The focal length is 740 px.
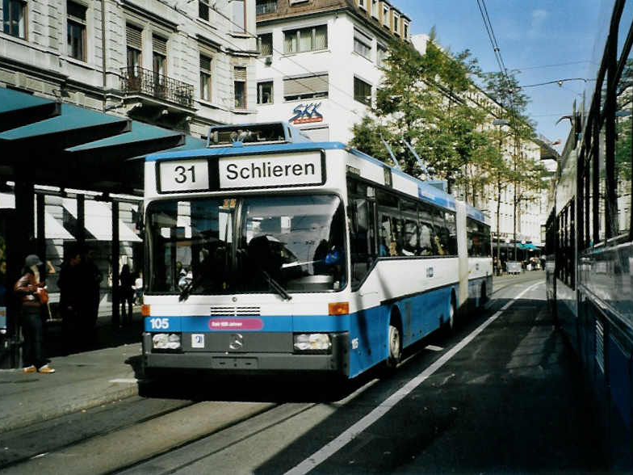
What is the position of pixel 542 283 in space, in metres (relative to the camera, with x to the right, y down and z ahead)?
(13.60, 2.80, 44.76)

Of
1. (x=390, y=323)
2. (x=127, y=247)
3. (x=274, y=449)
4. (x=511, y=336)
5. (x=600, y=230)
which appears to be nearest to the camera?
(x=600, y=230)

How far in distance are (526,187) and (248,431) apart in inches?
2011

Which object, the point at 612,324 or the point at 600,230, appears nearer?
the point at 612,324

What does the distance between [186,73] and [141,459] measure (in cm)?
2542

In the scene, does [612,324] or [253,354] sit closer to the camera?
[612,324]

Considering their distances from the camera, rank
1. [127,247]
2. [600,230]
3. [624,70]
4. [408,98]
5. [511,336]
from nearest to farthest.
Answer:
[624,70] < [600,230] < [511,336] < [127,247] < [408,98]

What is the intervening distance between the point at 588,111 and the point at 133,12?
75.2 feet

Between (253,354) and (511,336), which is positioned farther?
(511,336)

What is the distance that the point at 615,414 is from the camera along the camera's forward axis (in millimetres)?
4059

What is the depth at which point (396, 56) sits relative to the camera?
37.5m

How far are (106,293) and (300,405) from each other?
19.8 m

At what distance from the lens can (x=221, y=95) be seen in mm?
32061

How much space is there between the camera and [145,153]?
39.1ft

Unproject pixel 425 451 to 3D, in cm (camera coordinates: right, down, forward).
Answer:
(89, 173, 600)

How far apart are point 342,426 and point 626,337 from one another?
398 centimetres

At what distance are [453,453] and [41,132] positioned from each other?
287 inches

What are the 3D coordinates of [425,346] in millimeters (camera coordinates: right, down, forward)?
(1955, 1956, 13237)

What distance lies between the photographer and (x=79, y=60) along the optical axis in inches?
950

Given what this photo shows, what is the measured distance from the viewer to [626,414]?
3448 mm

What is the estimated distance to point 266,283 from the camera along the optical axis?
796 centimetres

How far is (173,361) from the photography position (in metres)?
8.18

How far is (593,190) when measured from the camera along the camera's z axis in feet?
19.3
